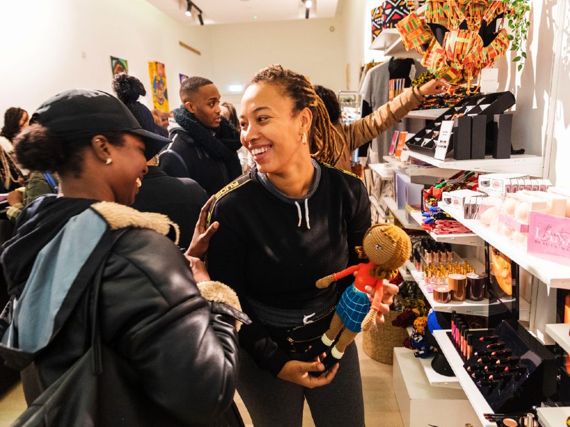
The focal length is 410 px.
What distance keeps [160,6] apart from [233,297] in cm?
815

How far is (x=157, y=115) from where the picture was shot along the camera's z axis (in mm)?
6512

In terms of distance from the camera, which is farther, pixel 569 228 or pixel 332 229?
pixel 332 229

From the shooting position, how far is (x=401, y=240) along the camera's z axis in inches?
42.8

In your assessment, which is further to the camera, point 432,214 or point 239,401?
point 239,401

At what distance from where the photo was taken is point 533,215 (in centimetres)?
116

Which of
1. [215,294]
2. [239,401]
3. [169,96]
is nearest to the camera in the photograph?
[215,294]

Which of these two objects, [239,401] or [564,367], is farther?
[239,401]

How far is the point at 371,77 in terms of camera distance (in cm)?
373

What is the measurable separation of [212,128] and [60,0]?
4.01 meters

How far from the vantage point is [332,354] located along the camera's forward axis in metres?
1.28

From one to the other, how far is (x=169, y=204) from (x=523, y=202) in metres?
1.31

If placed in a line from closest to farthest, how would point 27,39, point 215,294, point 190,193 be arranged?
1. point 215,294
2. point 190,193
3. point 27,39

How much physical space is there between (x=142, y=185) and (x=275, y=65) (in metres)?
0.75

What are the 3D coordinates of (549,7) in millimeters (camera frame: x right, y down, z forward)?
(1053, -821, 1614)

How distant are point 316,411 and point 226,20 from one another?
9.32 metres

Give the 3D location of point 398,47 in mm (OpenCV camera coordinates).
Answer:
(818, -1191, 2931)

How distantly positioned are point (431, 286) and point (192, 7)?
7609mm

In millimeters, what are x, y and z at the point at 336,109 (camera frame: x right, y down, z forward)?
(356, -718, 2818)

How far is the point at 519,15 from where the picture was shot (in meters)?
1.60

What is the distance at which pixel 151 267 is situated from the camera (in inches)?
30.3

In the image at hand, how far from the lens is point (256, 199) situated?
4.28ft

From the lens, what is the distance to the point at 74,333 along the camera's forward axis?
755 millimetres
